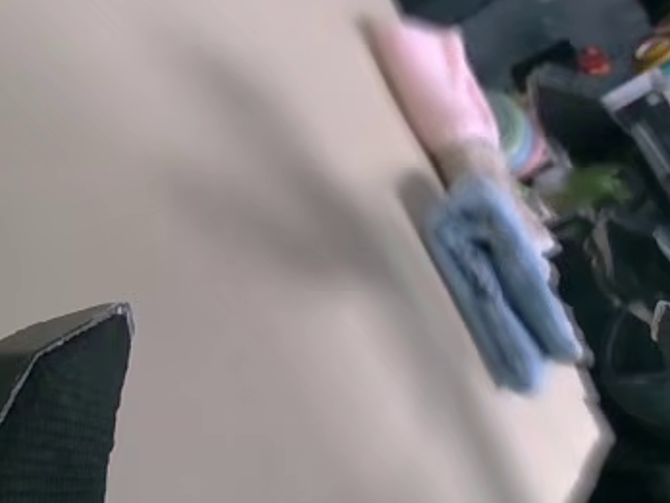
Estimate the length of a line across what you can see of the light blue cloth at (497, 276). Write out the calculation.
True size ≈ 14.2 cm
Edge pixels: (452, 185), (544, 370)
Size in the image = √((544 − 452)² + (370 − 185)²) = 207 px
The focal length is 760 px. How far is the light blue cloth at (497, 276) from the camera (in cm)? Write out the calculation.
Distance = focal length × true size / size in the image = 760 × 14.2 / 207 = 52.1 cm
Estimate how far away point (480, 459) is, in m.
0.412
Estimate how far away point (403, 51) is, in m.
0.651
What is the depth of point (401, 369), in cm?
36.4
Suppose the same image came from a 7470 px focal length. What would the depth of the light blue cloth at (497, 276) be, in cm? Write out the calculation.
Distance = focal length × true size / size in the image = 7470 × 14.2 / 207 = 512.4 cm
